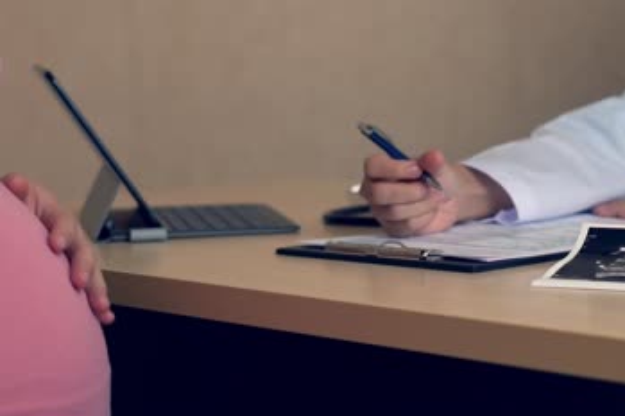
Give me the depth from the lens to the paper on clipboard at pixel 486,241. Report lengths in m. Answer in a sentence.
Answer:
Seen from the camera, the paper on clipboard at pixel 486,241 lies at a depth of 1.86 m.
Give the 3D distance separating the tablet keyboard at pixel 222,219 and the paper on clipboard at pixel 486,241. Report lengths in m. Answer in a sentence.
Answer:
distance from the tablet keyboard at pixel 222,219 to the paper on clipboard at pixel 486,241 is roughly 0.37 m
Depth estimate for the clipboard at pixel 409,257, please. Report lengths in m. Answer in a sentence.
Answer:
Seen from the camera, the clipboard at pixel 409,257 lies at a depth of 1.76 m.
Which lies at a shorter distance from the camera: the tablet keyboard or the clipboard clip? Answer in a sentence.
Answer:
In the comparison between the tablet keyboard and the clipboard clip, the closer to the camera is the clipboard clip.
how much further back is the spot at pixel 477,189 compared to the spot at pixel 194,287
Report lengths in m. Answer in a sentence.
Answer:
Seen from the camera, the spot at pixel 477,189 lies further off than the spot at pixel 194,287 by about 0.34 m.
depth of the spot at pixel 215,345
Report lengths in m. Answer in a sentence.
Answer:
The spot at pixel 215,345 has a depth from the camera of 1.97 m.
